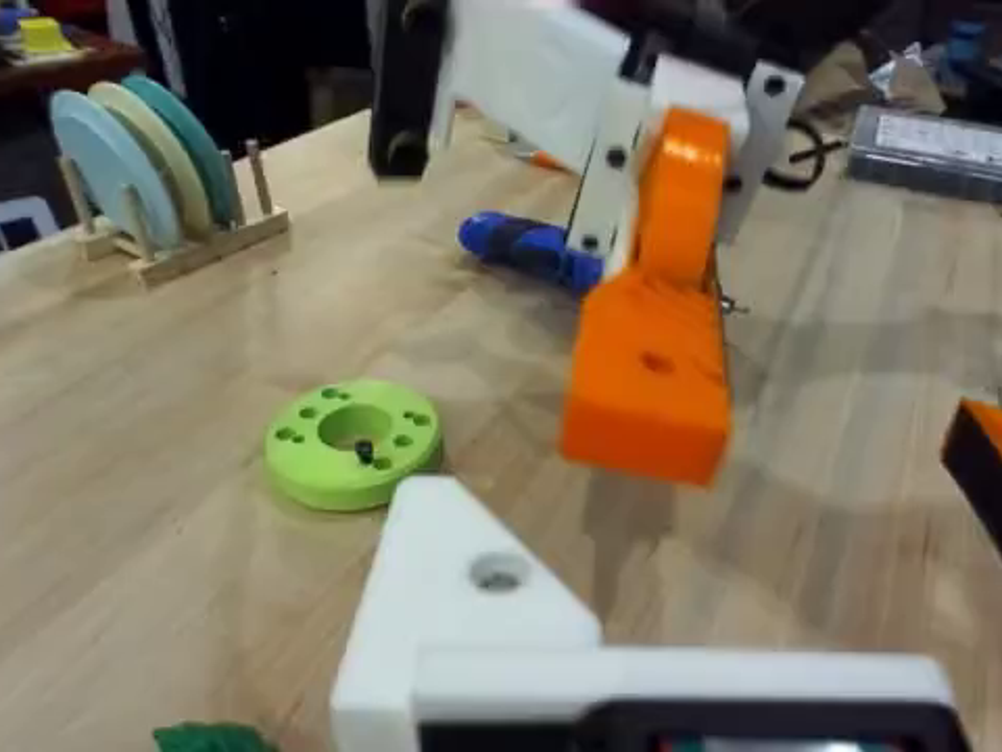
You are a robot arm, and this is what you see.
the lime-green disc @ (343, 458) physical width: 8.6cm.
